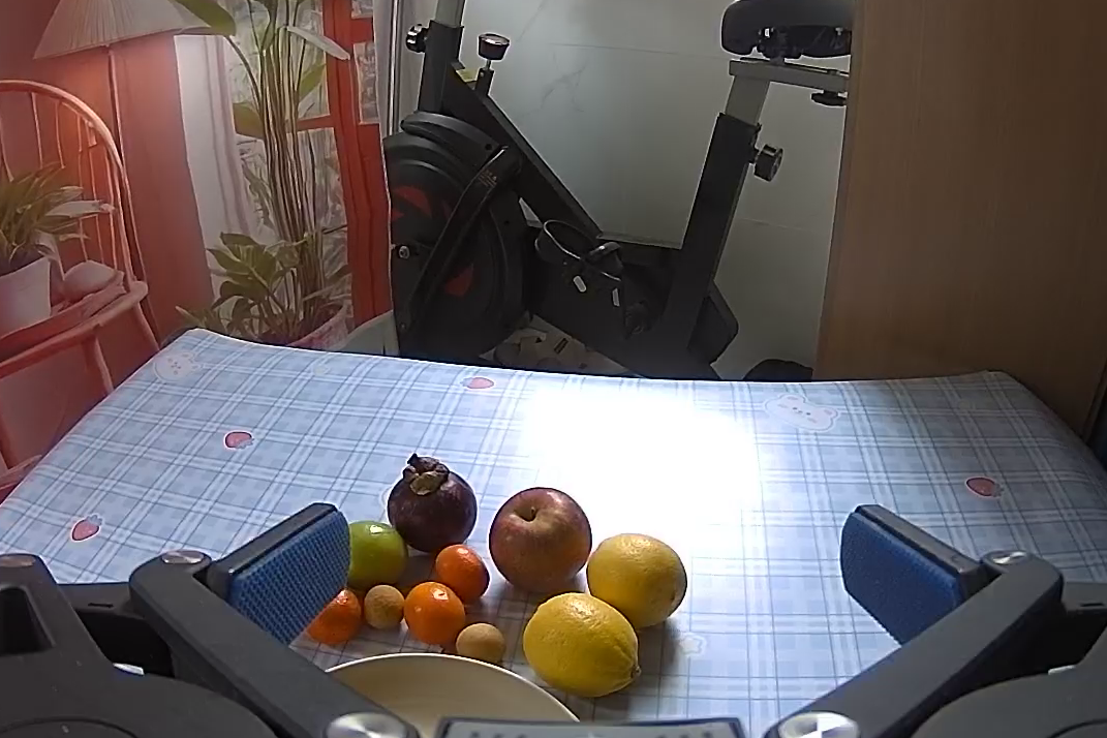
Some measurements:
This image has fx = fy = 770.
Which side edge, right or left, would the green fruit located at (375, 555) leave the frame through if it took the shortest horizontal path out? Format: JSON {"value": "left"}
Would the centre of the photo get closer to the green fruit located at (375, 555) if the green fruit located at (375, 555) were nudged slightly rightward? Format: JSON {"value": "yes"}
